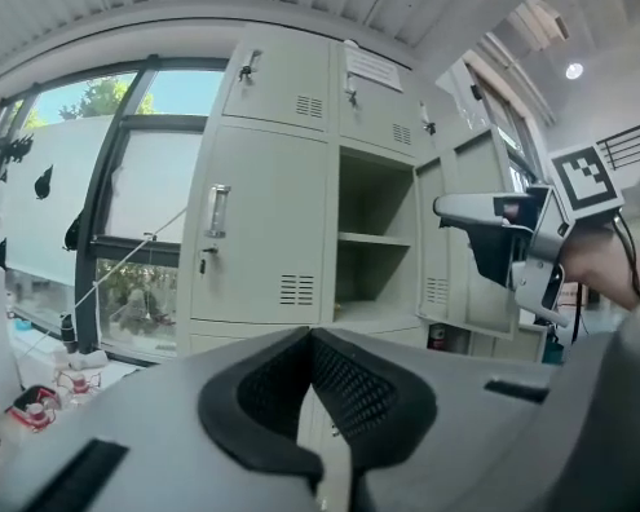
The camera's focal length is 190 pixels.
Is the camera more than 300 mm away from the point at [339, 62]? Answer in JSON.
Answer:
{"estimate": true}
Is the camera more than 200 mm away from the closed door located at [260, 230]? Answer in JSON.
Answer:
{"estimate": true}
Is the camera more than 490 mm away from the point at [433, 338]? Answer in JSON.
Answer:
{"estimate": true}
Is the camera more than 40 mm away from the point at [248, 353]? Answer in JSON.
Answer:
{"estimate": true}
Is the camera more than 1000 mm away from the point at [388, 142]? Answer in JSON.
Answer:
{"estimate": false}
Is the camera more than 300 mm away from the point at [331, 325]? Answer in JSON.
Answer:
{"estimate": true}
